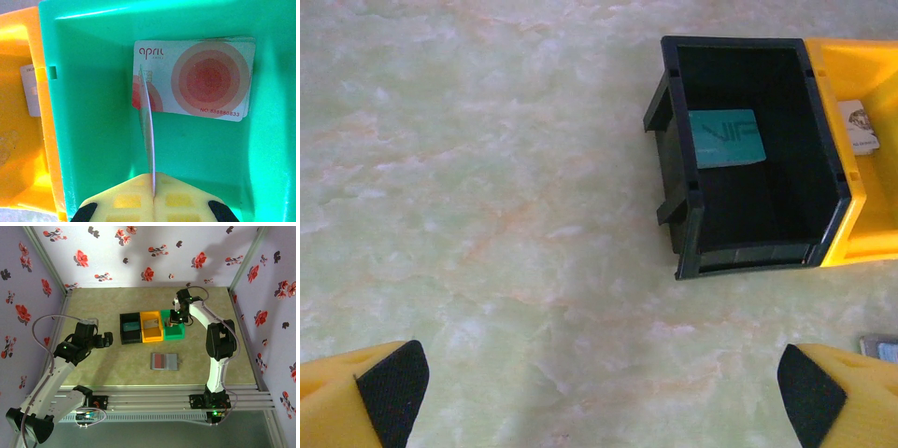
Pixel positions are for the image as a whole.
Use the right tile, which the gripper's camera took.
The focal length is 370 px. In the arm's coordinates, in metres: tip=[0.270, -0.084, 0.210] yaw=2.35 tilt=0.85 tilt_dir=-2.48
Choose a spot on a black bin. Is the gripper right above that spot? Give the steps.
Black bin: pixel (684, 216)
Spot straight below the gripper: (569, 345)
Error right in the image ~ 0.077 m
Error up in the image ~ 0.090 m
Image right, in the arm's axes = (cos(yaw), sin(yaw)) = (cos(2.35), sin(2.35)) = (-0.703, 0.711)
Image up, in the arm's axes = (-sin(yaw), cos(yaw)) = (-0.711, -0.703)
Move = error right * image right + error up * image up = 0.077 * (-0.703, 0.711) + 0.090 * (-0.711, -0.703) = (-0.118, -0.009) m
Target = tip + move = (0.270, -0.084) + (-0.118, -0.009) = (0.152, -0.093) m
Length of the move = sqrt((-0.118)**2 + (-0.009)**2) = 0.118 m
Lined up (within 0.02 m)? 0.118 >= 0.02, so no
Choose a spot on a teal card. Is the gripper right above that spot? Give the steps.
Teal card: pixel (728, 138)
Spot straight below the gripper: (569, 345)
Error right in the image ~ 0.139 m
Error up in the image ~ 0.183 m
Image right, in the arm's axes = (cos(yaw), sin(yaw)) = (cos(2.35), sin(2.35)) = (-0.703, 0.711)
Image up, in the arm's axes = (-sin(yaw), cos(yaw)) = (-0.711, -0.703)
Move = error right * image right + error up * image up = 0.139 * (-0.703, 0.711) + 0.183 * (-0.711, -0.703) = (-0.228, -0.030) m
Target = tip + move = (0.270, -0.084) + (-0.228, -0.030) = (0.042, -0.114) m
Length of the move = sqrt((-0.228)**2 + (-0.030)**2) = 0.230 m
Lined up (within 0.02 m)? 0.230 >= 0.02, so no
